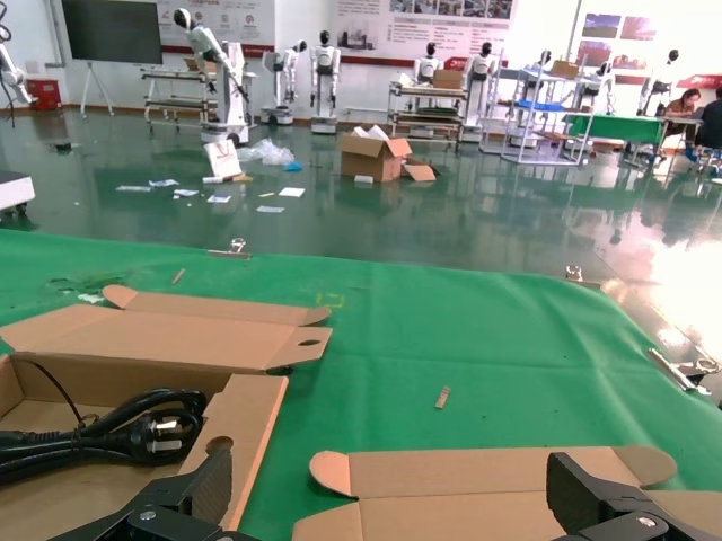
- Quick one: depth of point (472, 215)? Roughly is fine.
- roughly 354 centimeters
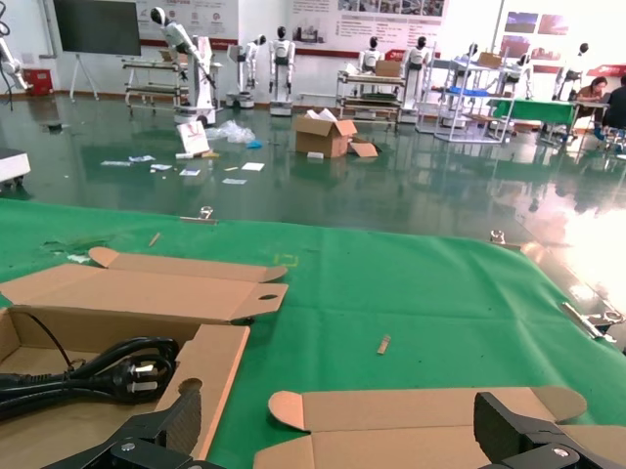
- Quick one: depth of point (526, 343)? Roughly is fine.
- roughly 48 centimeters
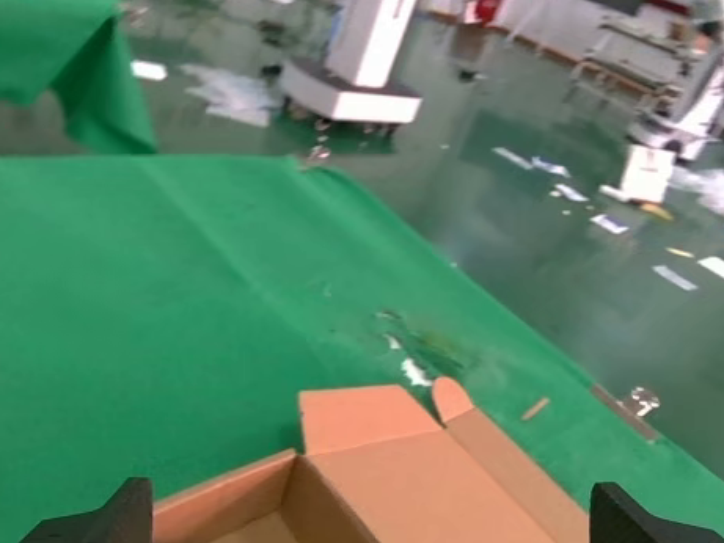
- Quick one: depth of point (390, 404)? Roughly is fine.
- roughly 49 centimeters
